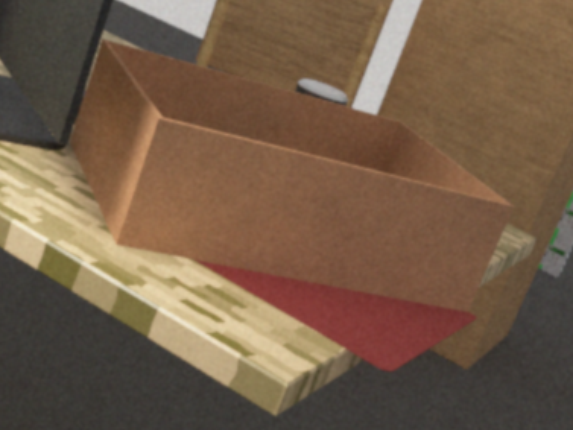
What is the distance between the camera and the point at x=338, y=154?
a: 0.67 m
b: 1.24 m
-> b
What is the distance between the camera and the point at x=493, y=180?
a: 2.70 m
b: 1.79 m
c: 1.19 m
-> a
What is the distance between the camera and the point at x=117, y=283?
a: 0.44 m
b: 1.58 m
c: 3.00 m
d: 0.84 m
-> d
What is the distance between the camera and the point at x=488, y=248?
a: 1.69 m
b: 0.65 m
c: 1.05 m
d: 0.40 m
-> c
What is the distance between the camera and the point at x=132, y=166?
a: 0.91 m
b: 0.60 m
c: 2.09 m
d: 1.38 m
-> a
What is the distance between the camera and the point at x=520, y=140?
a: 2.65 m
b: 1.44 m
-> a
Estimate the camera's range to the point at x=53, y=400.
a: 1.94 m
b: 7.01 m
c: 3.69 m
-> a
Kindly provide the distance between the point at x=117, y=283 and the point at x=493, y=180.
a: 1.05 m
b: 1.99 m
-> b
